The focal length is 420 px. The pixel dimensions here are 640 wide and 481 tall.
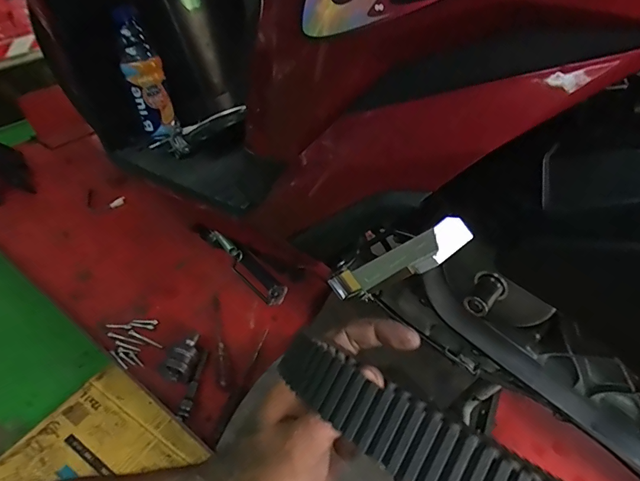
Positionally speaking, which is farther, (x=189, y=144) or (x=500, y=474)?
(x=189, y=144)

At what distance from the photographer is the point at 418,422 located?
156mm

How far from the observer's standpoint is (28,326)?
0.989m

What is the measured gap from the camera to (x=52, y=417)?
770 mm

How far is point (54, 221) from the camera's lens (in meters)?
1.092

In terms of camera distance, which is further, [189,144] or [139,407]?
[139,407]

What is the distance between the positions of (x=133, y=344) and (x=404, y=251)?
630 millimetres

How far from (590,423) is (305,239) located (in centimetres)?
32.5

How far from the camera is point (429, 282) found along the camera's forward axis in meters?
0.465

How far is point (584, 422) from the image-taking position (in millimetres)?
408

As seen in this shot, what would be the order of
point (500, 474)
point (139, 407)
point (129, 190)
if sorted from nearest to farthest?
1. point (500, 474)
2. point (139, 407)
3. point (129, 190)

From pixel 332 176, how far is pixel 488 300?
19.3cm

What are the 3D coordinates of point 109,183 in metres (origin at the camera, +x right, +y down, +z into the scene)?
(-0.511, -0.137, 1.029)

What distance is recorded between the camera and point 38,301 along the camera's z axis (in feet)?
3.198

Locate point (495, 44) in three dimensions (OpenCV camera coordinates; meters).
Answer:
(0.093, -0.104, 0.226)

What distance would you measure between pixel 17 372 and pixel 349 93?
1096 millimetres

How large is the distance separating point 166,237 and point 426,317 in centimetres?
72.2

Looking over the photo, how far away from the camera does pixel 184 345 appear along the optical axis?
697 millimetres

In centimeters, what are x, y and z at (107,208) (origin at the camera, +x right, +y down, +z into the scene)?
(-53.2, -8.1, 106.5)

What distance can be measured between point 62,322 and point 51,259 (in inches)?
10.56

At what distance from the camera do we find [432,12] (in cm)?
23.2

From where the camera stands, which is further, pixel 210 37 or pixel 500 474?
pixel 210 37

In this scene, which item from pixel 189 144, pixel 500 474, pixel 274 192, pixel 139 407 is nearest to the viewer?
pixel 500 474
